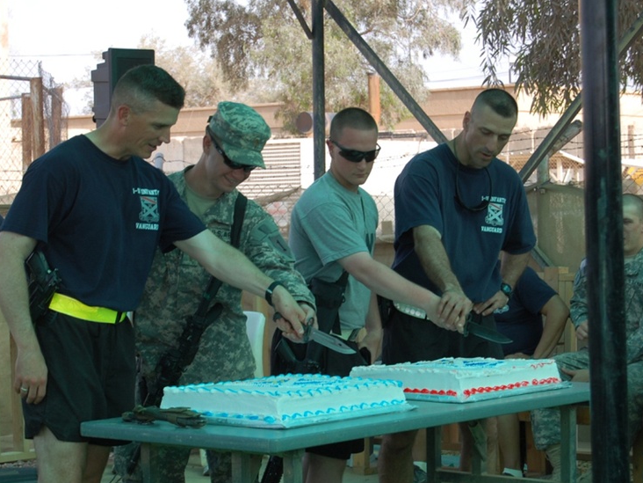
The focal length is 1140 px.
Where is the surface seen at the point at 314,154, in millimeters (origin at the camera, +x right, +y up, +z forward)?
(-48, 637, 8362)

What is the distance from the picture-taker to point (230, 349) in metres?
4.54

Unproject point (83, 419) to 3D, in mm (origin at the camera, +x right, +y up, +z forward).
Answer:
(-791, -591, 3785)

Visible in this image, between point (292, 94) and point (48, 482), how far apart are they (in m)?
31.1

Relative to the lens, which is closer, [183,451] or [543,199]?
[183,451]

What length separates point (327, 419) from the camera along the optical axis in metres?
3.44

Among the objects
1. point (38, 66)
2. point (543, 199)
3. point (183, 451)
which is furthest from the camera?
point (38, 66)

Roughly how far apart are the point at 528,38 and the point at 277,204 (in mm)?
7376

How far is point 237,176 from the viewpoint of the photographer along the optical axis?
14.4 feet

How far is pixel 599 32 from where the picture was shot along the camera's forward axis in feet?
8.15

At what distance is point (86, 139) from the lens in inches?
156

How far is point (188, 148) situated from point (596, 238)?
32.4m

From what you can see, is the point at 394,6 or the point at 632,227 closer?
the point at 632,227

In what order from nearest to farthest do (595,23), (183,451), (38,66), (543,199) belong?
(595,23), (183,451), (543,199), (38,66)

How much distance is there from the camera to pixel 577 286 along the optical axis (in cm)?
715

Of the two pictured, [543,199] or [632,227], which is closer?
[632,227]

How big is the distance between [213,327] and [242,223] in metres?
0.43

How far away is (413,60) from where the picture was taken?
3494cm

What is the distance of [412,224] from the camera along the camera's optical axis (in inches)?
190

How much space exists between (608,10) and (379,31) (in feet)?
105

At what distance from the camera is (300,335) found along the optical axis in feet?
13.1

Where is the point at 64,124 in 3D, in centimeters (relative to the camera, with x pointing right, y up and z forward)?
(-301, 137, 1331)

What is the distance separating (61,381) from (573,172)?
29174 mm
